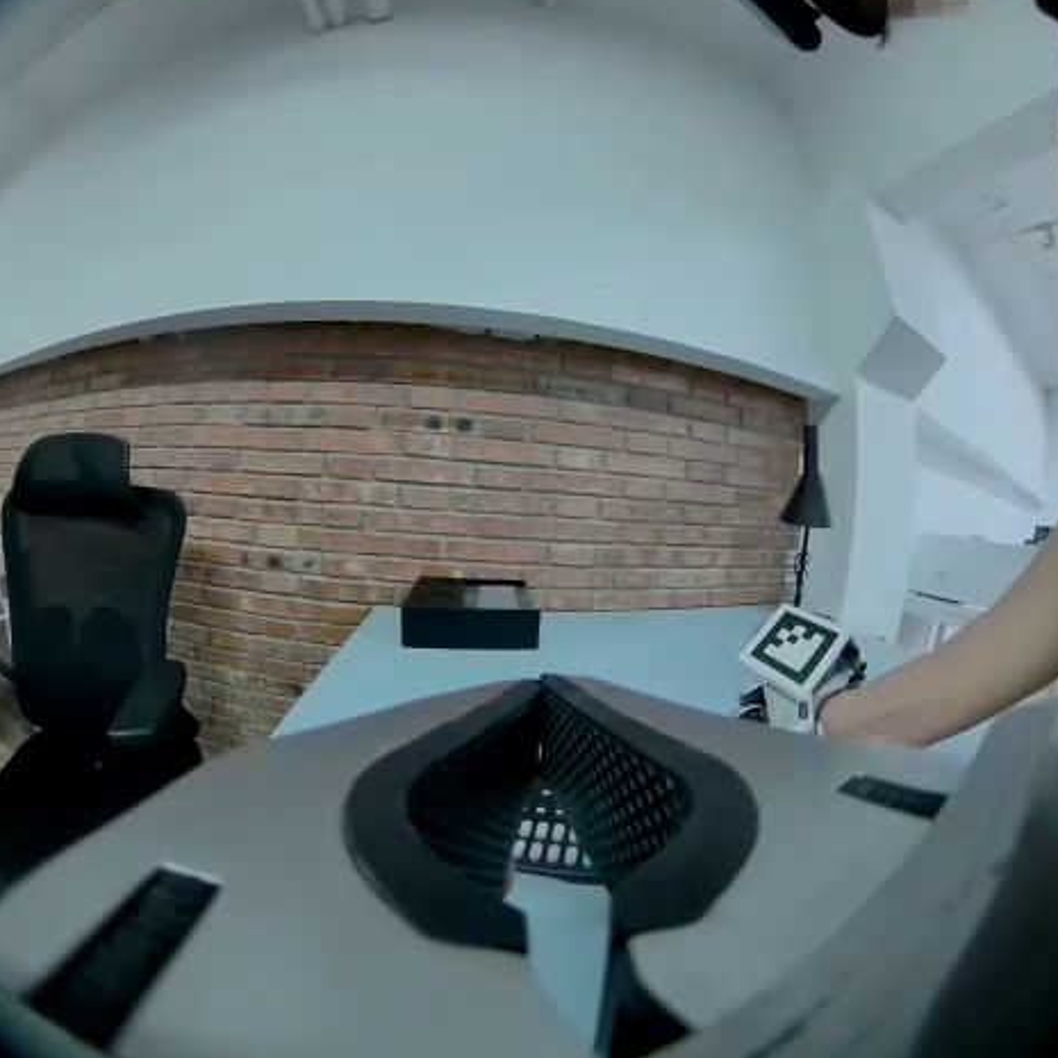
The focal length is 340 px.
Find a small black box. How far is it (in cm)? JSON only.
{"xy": [444, 610], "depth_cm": 56.9}
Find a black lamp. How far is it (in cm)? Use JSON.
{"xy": [808, 515], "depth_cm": 60.4}
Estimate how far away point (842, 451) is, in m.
0.79
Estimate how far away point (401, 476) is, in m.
0.74
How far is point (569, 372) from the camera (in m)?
0.79
